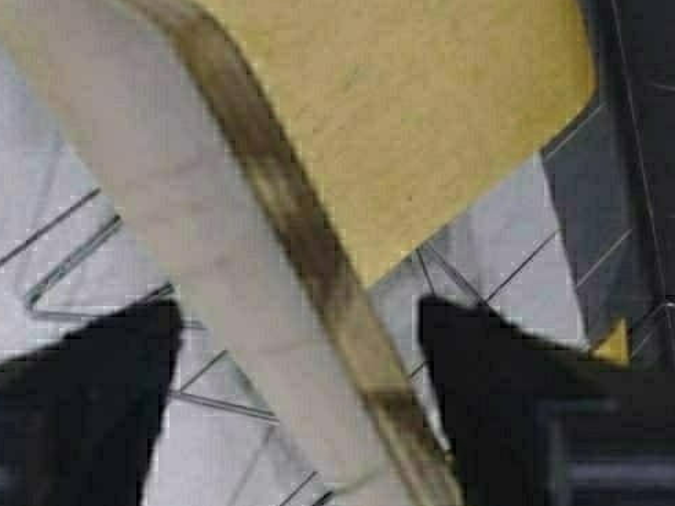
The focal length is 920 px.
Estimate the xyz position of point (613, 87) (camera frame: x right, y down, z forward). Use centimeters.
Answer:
(41.5, -24.9, 138.9)

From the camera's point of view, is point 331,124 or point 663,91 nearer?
point 331,124

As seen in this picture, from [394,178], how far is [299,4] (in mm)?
146

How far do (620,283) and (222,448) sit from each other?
797mm

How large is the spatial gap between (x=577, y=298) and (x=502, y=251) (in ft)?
0.749

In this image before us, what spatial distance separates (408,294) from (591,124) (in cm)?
42.0

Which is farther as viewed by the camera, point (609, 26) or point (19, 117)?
point (609, 26)

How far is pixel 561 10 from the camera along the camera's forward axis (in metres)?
0.701

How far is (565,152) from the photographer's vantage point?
53.46 inches

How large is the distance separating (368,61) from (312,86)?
0.046 meters

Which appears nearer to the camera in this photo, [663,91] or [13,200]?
[13,200]

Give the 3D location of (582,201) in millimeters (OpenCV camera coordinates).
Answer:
(376, -78, 1416)

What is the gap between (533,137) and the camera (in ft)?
2.336

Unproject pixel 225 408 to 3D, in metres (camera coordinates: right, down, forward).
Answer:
(-0.125, 0.174, 1.009)

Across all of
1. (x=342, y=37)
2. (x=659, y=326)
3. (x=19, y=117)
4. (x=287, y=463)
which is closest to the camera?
(x=342, y=37)

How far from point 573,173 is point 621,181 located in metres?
0.131

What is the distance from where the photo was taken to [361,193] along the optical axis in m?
0.629

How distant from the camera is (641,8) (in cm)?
127.0

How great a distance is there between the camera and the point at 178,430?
1.011m

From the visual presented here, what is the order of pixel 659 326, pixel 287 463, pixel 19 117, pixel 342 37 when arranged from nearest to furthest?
1. pixel 342 37
2. pixel 19 117
3. pixel 287 463
4. pixel 659 326

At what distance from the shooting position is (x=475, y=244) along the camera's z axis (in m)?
1.273

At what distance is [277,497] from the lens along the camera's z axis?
114.0 cm

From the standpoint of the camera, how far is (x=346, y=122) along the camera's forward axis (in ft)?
1.981
